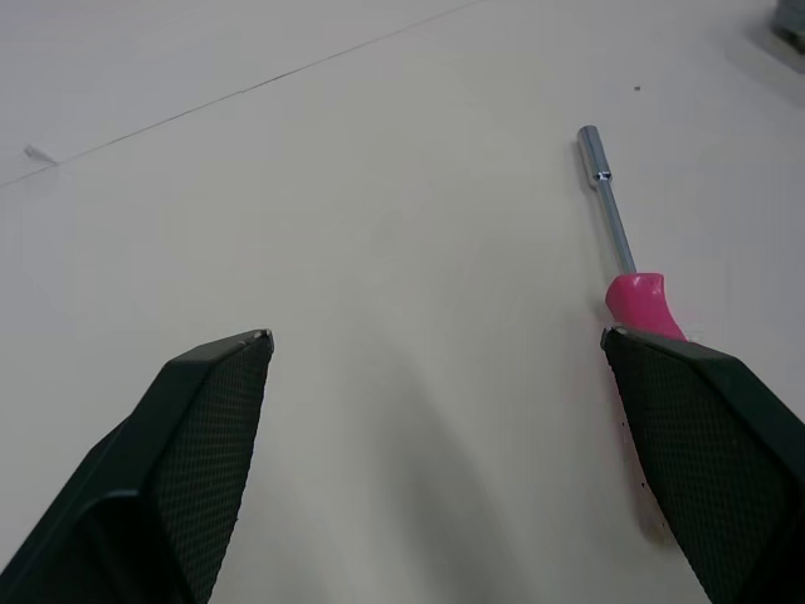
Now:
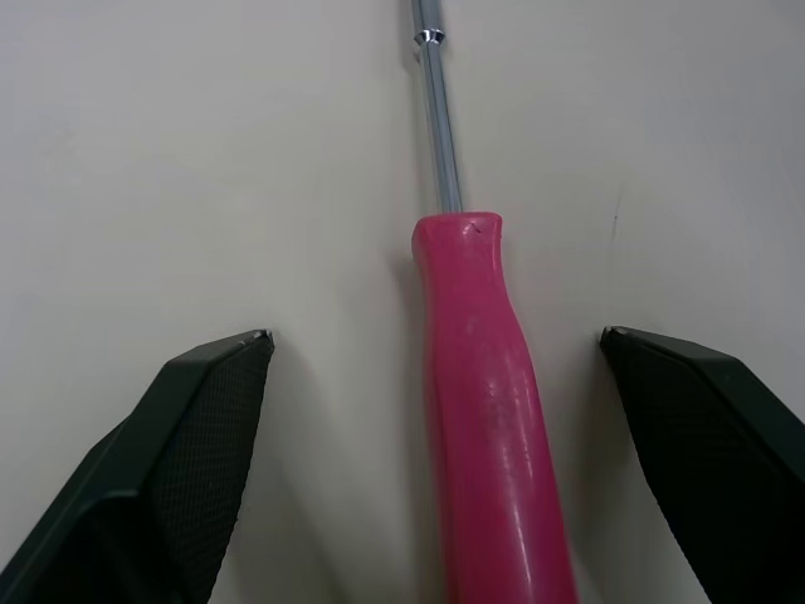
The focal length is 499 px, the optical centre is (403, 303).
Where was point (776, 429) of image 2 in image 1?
on the gripper
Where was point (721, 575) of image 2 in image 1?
on the gripper
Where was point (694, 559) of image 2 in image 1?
on the gripper
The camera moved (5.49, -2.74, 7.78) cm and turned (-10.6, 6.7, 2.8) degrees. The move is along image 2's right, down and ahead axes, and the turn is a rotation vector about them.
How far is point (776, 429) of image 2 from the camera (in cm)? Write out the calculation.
Match in image 1: it moves with the camera, so can't triangulate
Estimated depth ≈ 6.0 cm
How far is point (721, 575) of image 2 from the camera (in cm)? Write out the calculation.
Match in image 1: it moves with the camera, so can't triangulate
Estimated depth ≈ 6.6 cm
